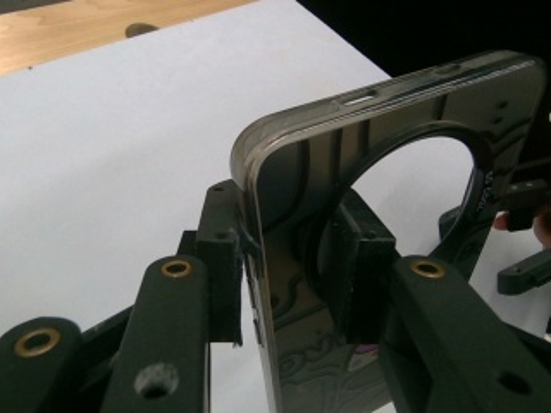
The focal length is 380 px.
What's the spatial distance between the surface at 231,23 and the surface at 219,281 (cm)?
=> 46.4 cm.
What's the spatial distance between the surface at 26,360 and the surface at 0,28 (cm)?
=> 43.5 cm.
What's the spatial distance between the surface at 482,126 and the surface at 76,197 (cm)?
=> 26.0 cm.
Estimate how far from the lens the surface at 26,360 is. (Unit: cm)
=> 5.0 cm.
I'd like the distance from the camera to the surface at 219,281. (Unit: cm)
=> 8.0 cm.
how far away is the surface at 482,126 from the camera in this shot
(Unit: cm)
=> 10.2 cm.
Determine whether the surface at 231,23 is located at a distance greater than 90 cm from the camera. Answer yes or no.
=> No.
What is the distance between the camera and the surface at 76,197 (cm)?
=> 26.5 cm.
